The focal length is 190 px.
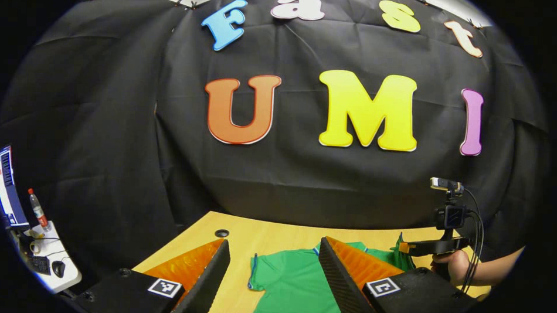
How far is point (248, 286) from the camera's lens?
32.3 cm

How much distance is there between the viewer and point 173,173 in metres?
0.725

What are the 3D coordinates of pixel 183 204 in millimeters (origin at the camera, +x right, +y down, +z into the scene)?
(-431, 240, 743)

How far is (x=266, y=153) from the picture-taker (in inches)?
25.49

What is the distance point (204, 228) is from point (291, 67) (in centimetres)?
71.9

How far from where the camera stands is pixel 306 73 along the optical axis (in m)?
0.594

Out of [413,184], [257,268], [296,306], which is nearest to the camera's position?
[296,306]

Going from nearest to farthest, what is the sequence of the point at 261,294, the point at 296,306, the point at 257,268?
the point at 296,306 < the point at 261,294 < the point at 257,268

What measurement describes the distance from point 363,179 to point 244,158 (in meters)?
0.420

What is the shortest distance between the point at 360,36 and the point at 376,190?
652 mm

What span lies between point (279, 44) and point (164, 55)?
548mm

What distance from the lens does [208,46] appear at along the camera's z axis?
0.687m

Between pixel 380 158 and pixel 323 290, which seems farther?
pixel 380 158

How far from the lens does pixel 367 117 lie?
53.9cm

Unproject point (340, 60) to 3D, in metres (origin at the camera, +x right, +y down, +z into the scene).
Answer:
(0.218, -0.389, 0.554)

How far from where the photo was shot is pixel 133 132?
584 mm

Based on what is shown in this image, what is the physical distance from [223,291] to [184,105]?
744 millimetres

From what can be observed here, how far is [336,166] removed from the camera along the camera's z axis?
0.579 metres

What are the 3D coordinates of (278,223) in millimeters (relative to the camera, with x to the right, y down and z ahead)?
(1, 278, 650)

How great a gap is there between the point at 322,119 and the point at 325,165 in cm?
17.1

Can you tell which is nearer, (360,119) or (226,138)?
(360,119)

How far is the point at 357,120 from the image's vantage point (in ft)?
1.805

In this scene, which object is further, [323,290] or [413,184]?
[413,184]
